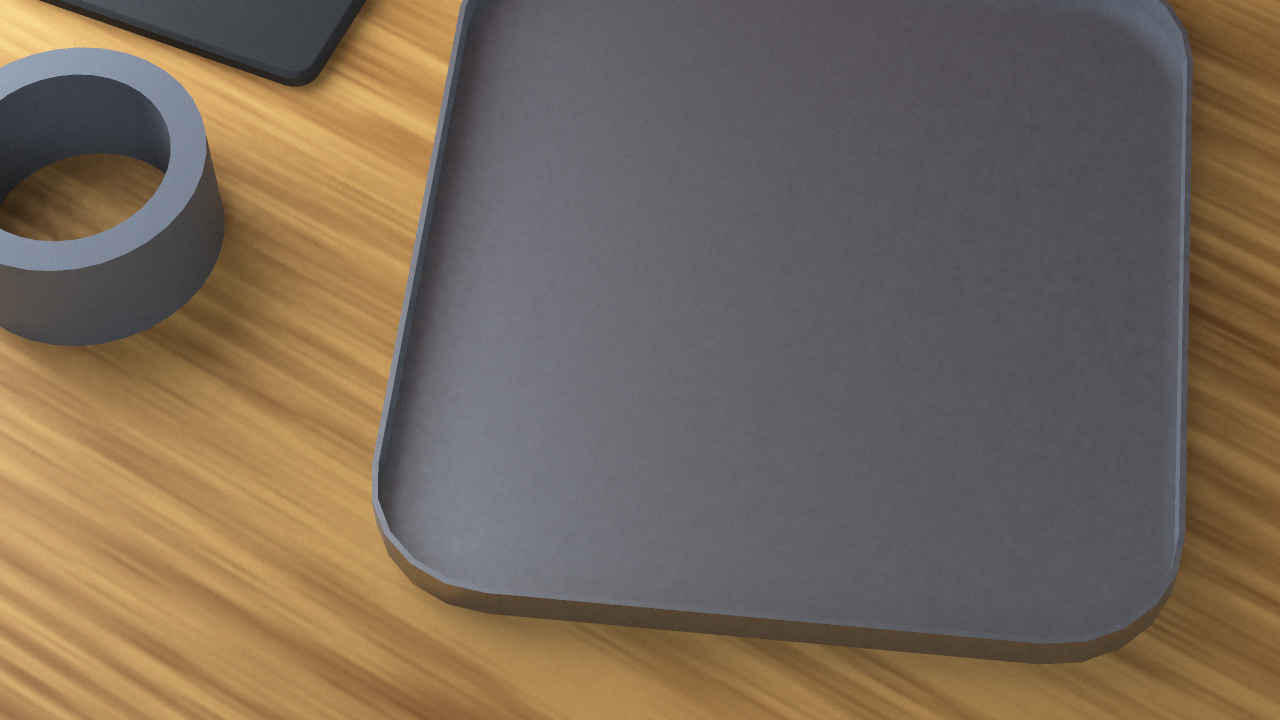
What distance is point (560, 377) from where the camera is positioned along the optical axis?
107.0cm

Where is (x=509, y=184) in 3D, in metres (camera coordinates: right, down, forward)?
(-0.049, -0.066, 1.119)

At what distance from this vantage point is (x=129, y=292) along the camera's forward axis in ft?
3.502

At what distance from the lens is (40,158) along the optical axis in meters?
1.127

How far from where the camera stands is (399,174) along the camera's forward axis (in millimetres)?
1126

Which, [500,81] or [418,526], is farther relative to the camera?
[500,81]

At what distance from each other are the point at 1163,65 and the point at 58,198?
0.427m

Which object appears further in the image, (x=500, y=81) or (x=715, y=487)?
(x=500, y=81)

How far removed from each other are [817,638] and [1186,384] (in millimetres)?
164

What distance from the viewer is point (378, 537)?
3.408ft

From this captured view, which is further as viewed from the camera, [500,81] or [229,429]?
[500,81]

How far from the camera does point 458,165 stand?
1.124 metres

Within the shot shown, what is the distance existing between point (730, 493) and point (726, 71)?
19.0cm

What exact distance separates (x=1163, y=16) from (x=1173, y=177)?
2.91 inches

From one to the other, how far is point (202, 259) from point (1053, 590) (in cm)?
33.4

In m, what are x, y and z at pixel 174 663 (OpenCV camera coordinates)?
(-0.160, 0.104, 1.013)

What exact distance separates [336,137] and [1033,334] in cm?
27.8

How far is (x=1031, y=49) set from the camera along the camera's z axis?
114.9 cm

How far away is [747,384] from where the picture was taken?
106.7 centimetres

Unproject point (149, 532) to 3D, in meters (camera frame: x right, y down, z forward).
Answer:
(-0.173, 0.061, 1.042)

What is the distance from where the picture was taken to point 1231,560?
1.026 m
